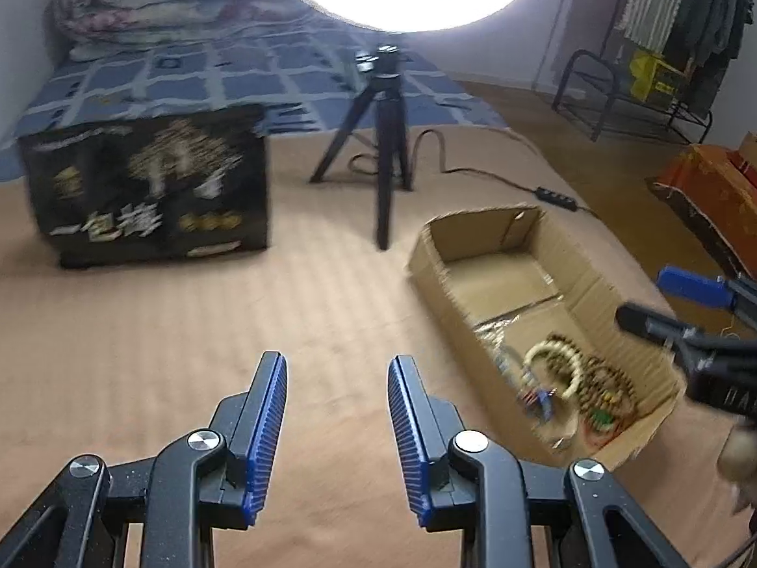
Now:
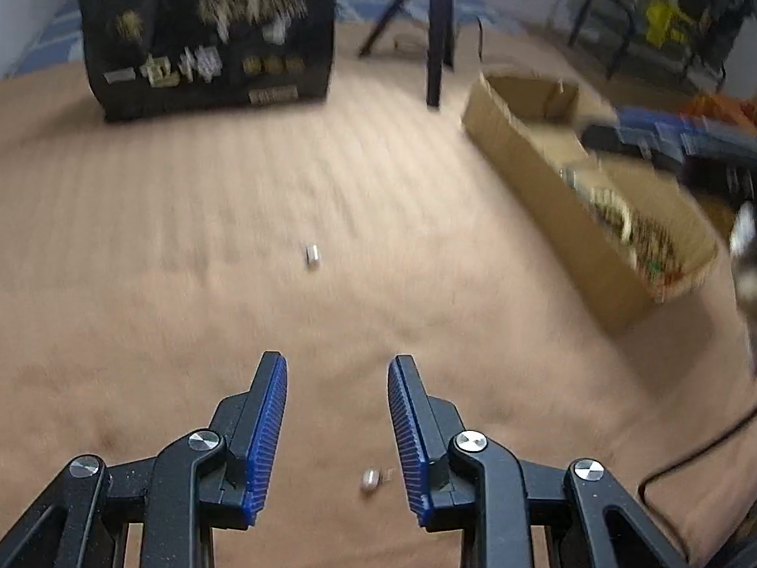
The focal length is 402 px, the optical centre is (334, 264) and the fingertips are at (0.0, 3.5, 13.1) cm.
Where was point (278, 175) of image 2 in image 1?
[211, 346]
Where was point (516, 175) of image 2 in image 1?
[455, 337]
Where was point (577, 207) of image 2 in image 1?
[506, 389]
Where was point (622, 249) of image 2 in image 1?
[557, 421]
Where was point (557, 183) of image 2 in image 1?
[487, 361]
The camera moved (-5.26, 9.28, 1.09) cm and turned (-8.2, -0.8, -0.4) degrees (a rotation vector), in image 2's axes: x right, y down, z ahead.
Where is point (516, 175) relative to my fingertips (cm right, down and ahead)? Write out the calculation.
Same point in image 1: (455, 337)
Lens distortion: too large to triangulate
Estimated depth ~ 31.4 cm
Right of the camera ~ 15.7 cm
Down from the camera ~ -7.7 cm
Offset = (right, down, depth) - fingertips = (15.7, -7.7, 31.4) - (0.0, 3.5, 13.1) = (15.7, -11.2, 18.3) cm
Between the fingers? no
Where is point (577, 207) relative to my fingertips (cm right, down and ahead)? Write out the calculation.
Same point in image 1: (506, 389)
Lens distortion: too large to triangulate
Estimated depth ~ 25.0 cm
Right of the camera ~ 17.6 cm
Down from the camera ~ -4.1 cm
Offset = (right, down, depth) - fingertips = (17.6, -4.1, 25.0) - (0.0, 3.5, 13.1) = (17.6, -7.6, 11.9) cm
Between the fingers? no
